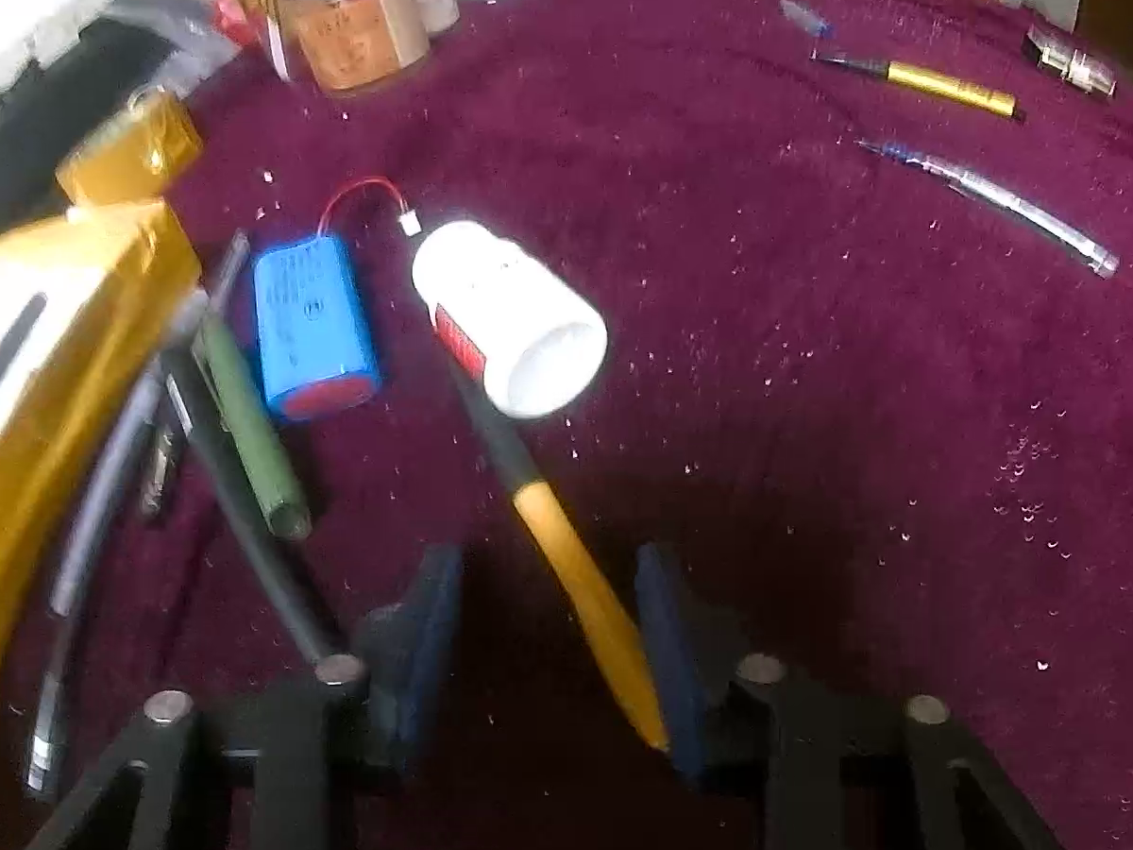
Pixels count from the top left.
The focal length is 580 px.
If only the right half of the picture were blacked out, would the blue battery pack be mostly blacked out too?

No.

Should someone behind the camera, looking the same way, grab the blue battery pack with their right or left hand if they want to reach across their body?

Right.

